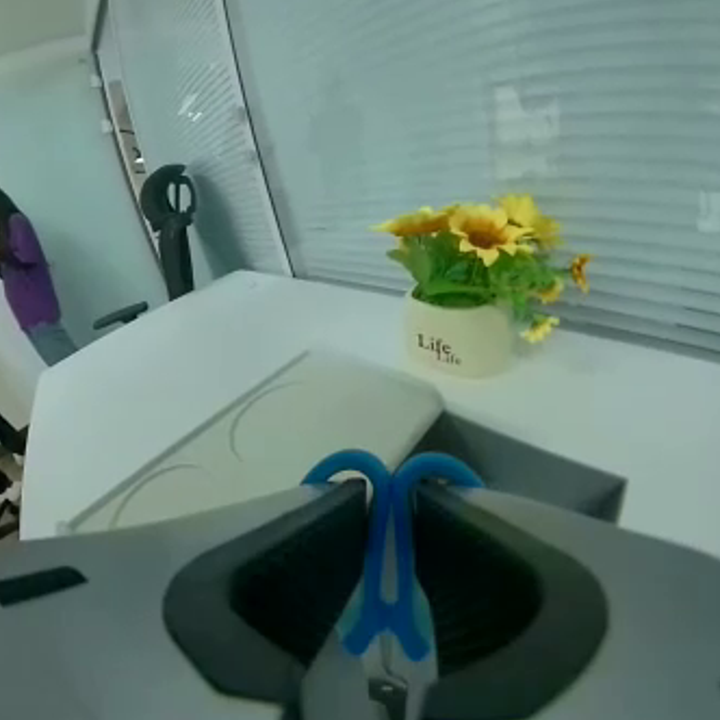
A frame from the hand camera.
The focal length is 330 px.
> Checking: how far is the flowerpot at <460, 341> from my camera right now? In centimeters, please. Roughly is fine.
Roughly 31 cm.
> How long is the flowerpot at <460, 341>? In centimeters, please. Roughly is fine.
Roughly 10 cm.
